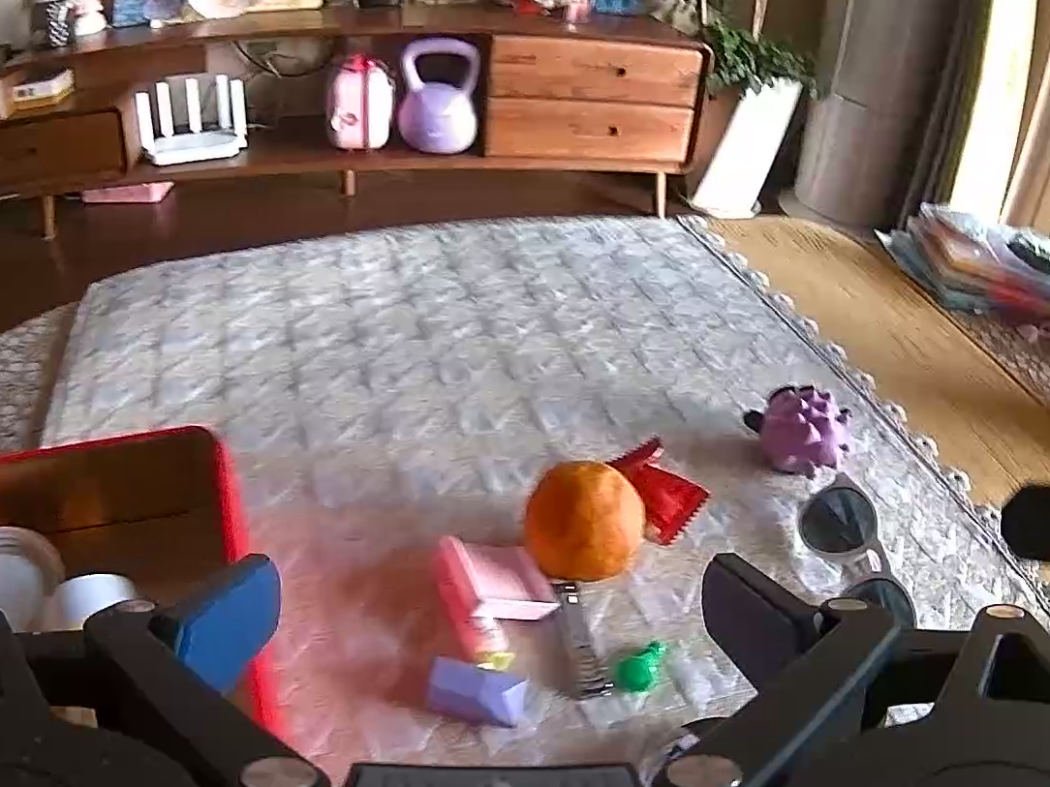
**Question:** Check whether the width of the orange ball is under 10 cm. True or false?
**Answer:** true

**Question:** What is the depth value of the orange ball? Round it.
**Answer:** ~30 cm

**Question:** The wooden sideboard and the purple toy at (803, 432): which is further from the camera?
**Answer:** the wooden sideboard

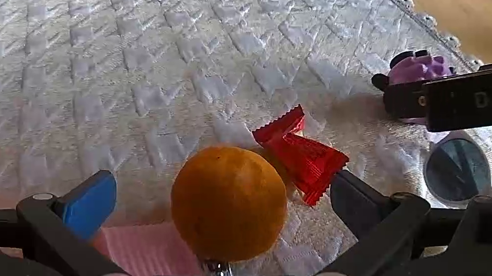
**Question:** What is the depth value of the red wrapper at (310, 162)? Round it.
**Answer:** ~19 cm

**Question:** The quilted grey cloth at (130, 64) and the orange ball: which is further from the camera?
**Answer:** the quilted grey cloth

